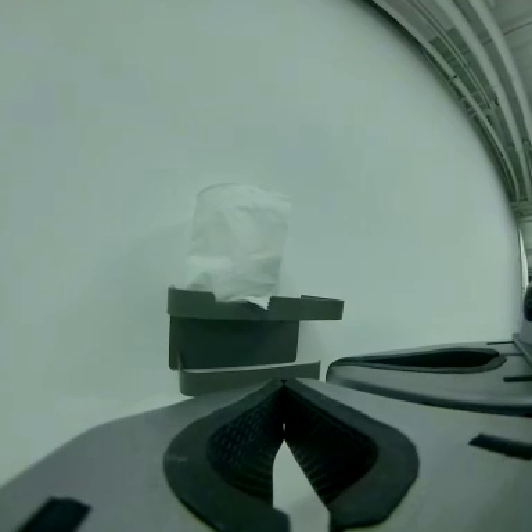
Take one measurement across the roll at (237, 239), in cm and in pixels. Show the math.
Actual size ≈ 9.5 cm
Edge pixels: (225, 300), (248, 184)
Size in the image = √((248 − 225)² + (300 − 184)²) = 118 px
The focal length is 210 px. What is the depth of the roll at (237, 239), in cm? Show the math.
Depth = focal length × actual size / size in the image = 210 × 9.5 / 118 = 16.9 cm
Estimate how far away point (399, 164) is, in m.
0.436
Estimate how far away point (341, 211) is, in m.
0.338
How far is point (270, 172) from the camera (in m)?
0.278
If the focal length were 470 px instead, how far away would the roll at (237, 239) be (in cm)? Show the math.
Depth = focal length × actual size / size in the image = 470 × 9.5 / 118 = 37.8 cm
